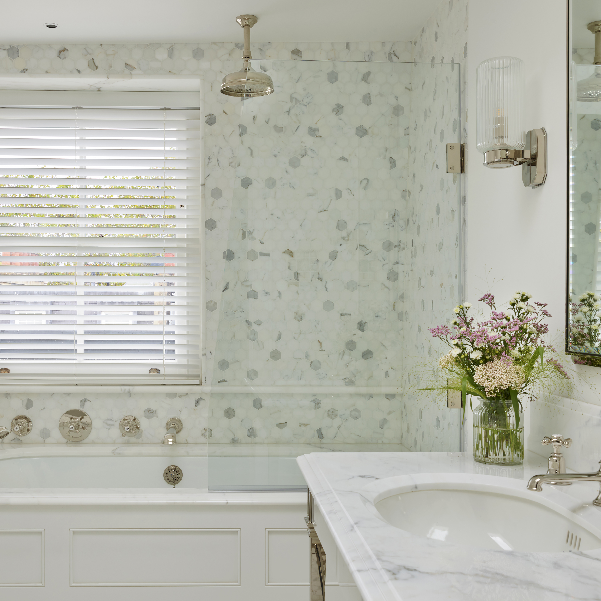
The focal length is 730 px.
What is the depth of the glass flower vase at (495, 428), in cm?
164.6
